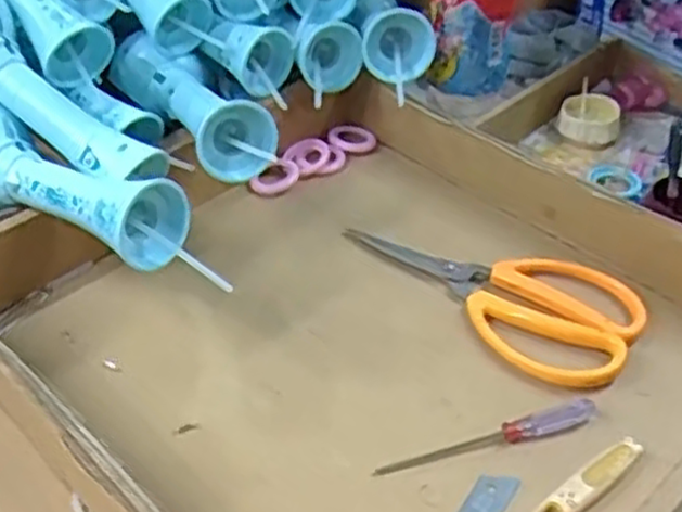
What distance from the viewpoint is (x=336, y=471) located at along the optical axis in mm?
416

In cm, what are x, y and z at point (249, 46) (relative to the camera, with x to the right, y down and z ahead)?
(-6.4, -14.7, 57.0)

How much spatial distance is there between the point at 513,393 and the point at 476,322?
0.054m

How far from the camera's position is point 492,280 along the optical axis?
1.670 ft

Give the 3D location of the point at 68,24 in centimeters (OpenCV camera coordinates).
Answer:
(-17.5, -14.9, 51.9)

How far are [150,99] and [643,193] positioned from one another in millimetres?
354

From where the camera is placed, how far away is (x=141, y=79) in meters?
0.585

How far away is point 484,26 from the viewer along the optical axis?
22.48 inches

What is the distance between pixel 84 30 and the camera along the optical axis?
52.4 centimetres

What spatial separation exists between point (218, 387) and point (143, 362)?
5.0cm

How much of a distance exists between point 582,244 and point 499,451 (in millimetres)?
177

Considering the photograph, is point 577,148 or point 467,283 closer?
point 467,283

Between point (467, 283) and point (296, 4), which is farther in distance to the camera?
point (296, 4)

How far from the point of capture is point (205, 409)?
1.445 ft

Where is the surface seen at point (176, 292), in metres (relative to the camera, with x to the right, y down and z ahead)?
(-0.104, 0.023, 0.513)

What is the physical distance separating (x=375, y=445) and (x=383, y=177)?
0.775ft

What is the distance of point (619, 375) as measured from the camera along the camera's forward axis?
46.0 centimetres

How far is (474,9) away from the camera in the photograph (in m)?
0.560

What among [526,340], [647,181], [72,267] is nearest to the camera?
[526,340]

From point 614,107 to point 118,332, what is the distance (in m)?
0.414

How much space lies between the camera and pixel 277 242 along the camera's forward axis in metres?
0.547

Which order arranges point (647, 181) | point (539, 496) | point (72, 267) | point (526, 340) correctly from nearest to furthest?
point (539, 496) → point (526, 340) → point (72, 267) → point (647, 181)
